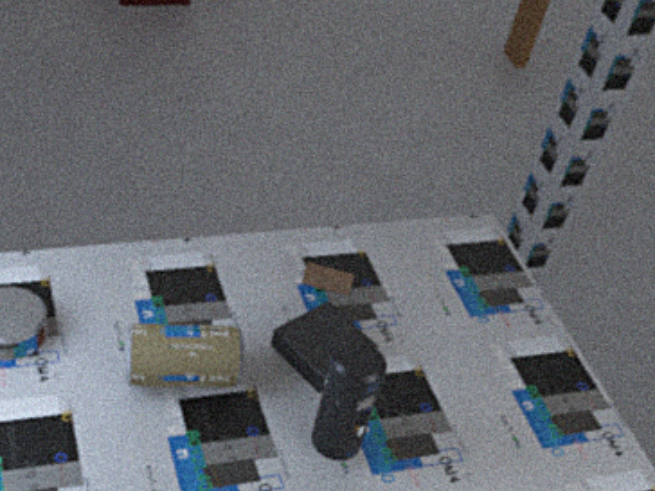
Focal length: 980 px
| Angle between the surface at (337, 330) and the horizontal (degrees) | 0 |
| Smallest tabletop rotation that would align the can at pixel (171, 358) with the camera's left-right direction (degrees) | 8 |
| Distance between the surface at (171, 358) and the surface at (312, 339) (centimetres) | 17.1 |
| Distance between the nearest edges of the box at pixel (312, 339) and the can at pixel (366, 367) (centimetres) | 3.8 |
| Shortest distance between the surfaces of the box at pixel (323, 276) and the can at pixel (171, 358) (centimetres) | 15.1 |
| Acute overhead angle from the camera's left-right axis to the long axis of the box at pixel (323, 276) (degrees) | 12 |
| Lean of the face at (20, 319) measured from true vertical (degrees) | 90 |
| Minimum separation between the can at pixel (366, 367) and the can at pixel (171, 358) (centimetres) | 8.8 |
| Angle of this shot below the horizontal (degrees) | 41 |
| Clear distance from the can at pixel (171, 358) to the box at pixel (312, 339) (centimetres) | 4.5 |
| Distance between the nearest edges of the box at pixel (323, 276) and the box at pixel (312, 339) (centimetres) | 4.6 |
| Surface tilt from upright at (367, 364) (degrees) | 90 |
